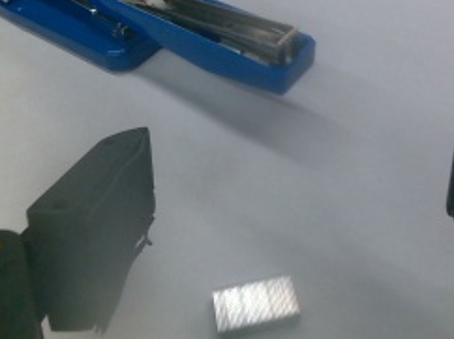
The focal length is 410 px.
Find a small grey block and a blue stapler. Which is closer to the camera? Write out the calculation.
Small grey block: at (257, 304), depth ≈ 11.9 cm
Blue stapler: at (113, 14), depth ≈ 18.5 cm
Depths: 11.9 < 18.5
Closer to the camera: small grey block
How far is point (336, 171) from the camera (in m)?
0.15
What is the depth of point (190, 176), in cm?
15.5
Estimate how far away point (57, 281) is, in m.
0.06
